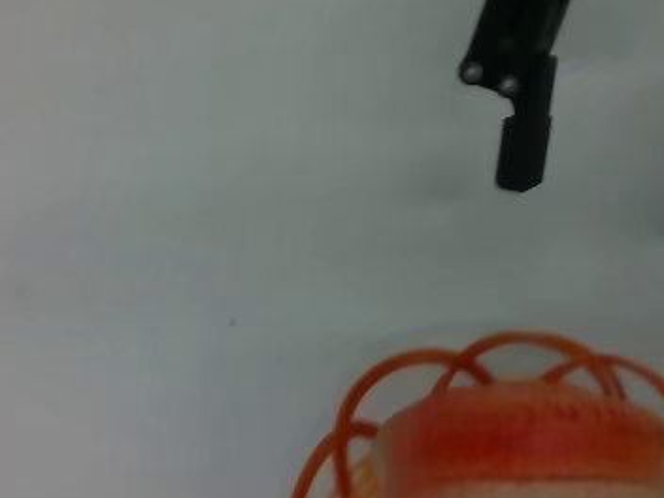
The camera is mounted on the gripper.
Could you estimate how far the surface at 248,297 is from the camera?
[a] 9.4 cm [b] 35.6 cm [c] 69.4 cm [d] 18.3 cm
b

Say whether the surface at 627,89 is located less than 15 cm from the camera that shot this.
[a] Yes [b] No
b

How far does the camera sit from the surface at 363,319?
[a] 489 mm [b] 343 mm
b

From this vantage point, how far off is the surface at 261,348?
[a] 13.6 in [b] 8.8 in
a

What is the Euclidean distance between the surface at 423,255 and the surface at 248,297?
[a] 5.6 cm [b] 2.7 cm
a

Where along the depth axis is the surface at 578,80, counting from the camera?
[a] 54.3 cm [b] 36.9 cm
b

